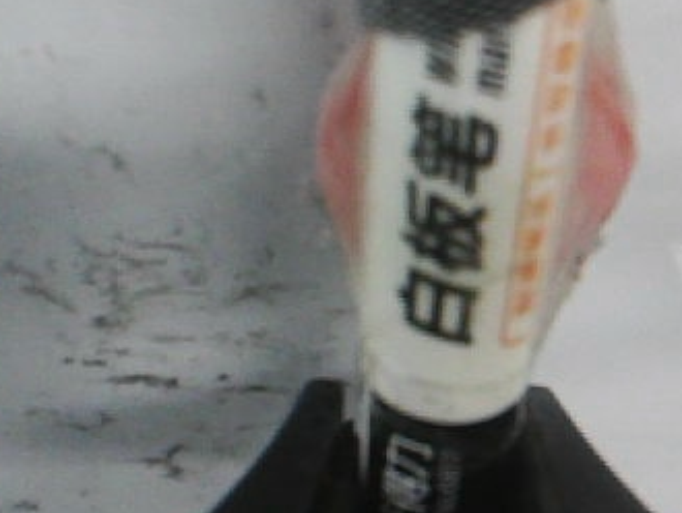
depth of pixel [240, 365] 0.134m
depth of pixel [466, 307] 0.083m
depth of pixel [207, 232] 0.120m
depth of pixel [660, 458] 0.145m
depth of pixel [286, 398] 0.137m
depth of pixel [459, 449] 0.095m
